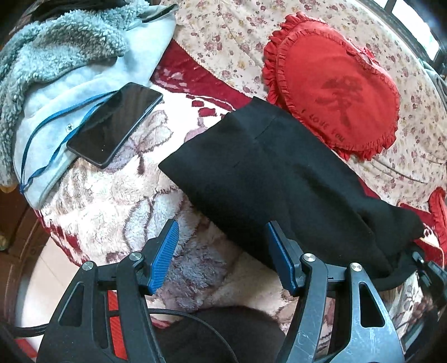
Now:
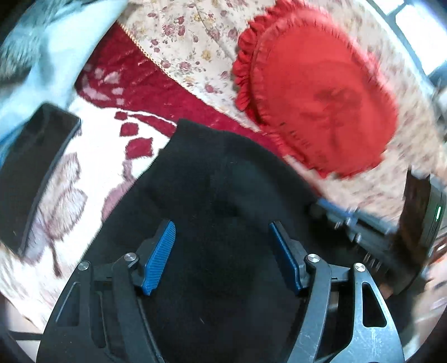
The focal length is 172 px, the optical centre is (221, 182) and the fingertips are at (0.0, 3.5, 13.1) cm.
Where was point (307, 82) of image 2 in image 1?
[316, 75]
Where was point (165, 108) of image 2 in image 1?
[219, 95]
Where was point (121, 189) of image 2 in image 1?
[197, 130]
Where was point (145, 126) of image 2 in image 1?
[209, 103]
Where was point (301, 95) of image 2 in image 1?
[314, 86]
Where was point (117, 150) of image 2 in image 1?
[192, 112]
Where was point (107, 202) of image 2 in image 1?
[188, 134]
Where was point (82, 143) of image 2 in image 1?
[166, 106]
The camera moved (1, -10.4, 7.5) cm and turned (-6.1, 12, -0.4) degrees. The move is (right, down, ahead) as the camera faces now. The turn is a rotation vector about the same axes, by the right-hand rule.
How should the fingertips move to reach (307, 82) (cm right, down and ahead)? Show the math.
In image 1: (316, 75)
Lens distortion: too large to triangulate
Depth by eye ~ 22.7 cm
Right of the camera ~ 14.3 cm
Down from the camera ~ -16.9 cm
Offset = (right, down, depth) - fingertips = (14.3, -16.9, 22.7) - (0.0, 3.5, 13.1) = (14.3, -20.4, 9.6) cm
Would closing now pinch that exact spot? no
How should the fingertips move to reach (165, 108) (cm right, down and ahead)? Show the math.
In image 1: (219, 95)
Lens distortion: too large to triangulate
Depth by eye ~ 20.5 cm
Right of the camera ~ -7.5 cm
Down from the camera ~ -9.9 cm
Offset = (right, down, depth) - fingertips = (-7.5, -9.9, 20.5) - (0.0, 3.5, 13.1) = (-7.5, -13.4, 7.4) cm
Would closing now pinch that exact spot? no
